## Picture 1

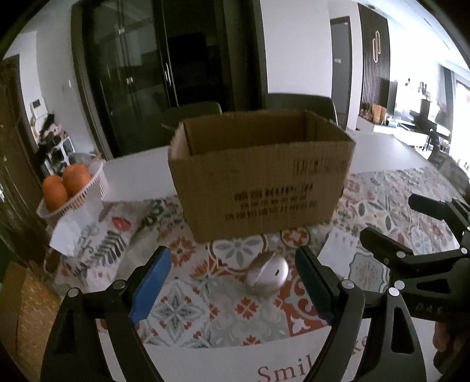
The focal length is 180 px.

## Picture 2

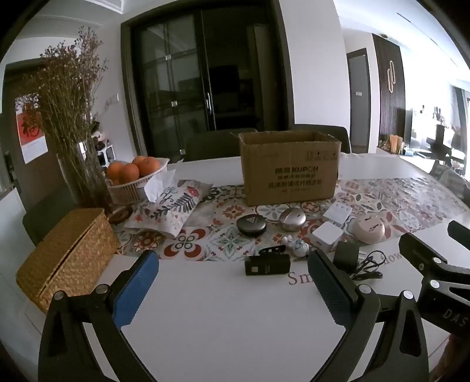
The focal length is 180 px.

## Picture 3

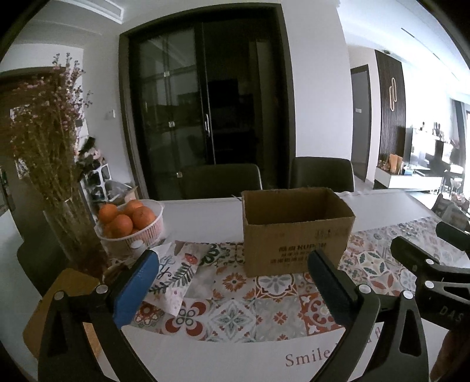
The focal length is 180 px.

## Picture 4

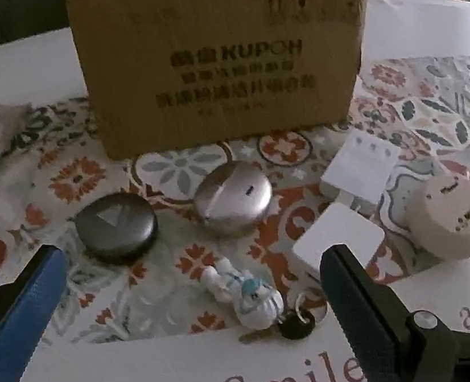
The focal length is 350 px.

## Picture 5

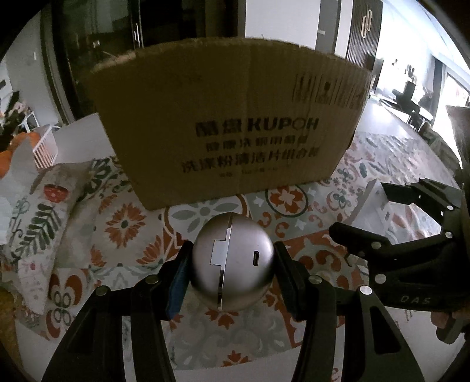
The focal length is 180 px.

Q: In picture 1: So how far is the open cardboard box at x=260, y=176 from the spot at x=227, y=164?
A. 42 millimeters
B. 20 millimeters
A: A
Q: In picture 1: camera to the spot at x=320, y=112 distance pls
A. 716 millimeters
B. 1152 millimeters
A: A
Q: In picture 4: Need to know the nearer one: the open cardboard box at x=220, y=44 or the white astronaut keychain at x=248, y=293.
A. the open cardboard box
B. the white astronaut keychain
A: B
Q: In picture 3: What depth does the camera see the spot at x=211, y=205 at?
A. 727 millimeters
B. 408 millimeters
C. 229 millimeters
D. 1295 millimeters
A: A
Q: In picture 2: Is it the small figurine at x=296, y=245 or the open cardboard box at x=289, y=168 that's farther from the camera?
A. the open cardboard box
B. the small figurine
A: A
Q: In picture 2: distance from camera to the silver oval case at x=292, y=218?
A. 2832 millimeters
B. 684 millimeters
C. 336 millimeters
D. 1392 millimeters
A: C
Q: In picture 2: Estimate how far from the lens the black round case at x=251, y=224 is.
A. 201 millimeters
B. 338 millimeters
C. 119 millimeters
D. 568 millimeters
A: B
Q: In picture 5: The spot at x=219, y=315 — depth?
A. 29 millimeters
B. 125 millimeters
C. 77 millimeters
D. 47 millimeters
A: B
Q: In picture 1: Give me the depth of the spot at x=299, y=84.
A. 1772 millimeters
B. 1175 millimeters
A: B
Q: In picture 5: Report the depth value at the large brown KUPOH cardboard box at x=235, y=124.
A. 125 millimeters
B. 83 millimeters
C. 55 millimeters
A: A
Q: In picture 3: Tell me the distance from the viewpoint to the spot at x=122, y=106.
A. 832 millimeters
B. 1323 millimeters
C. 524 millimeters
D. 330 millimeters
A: B
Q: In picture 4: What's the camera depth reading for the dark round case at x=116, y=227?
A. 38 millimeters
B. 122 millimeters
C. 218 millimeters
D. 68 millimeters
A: C
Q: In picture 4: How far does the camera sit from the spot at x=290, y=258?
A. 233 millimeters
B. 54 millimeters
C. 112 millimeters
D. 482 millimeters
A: A
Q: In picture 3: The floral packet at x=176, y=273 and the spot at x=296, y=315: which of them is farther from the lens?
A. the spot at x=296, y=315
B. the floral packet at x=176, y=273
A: B
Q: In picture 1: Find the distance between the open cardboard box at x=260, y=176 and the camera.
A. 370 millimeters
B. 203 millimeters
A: B
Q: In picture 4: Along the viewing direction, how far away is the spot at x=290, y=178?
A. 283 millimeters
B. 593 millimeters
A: A
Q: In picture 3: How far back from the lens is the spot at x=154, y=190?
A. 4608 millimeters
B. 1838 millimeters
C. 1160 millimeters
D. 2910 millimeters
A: B
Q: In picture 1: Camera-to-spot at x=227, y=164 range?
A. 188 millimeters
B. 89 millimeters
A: A
